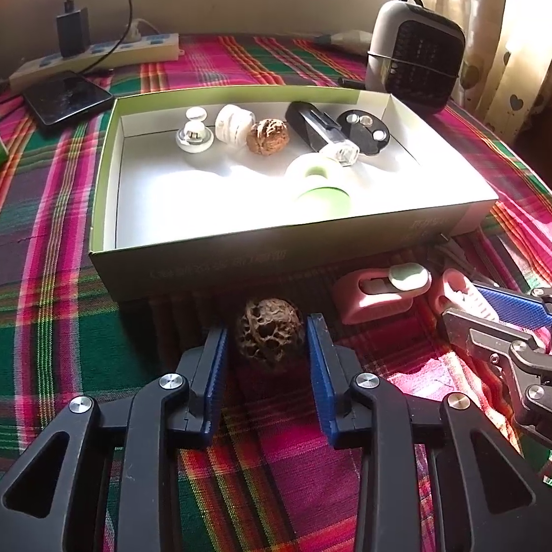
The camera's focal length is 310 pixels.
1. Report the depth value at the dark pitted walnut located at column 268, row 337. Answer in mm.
106
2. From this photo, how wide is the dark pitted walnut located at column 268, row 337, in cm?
2.6
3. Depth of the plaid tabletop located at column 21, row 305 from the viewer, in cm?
11.7
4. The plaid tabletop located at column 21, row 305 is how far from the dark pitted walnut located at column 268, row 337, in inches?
5.0
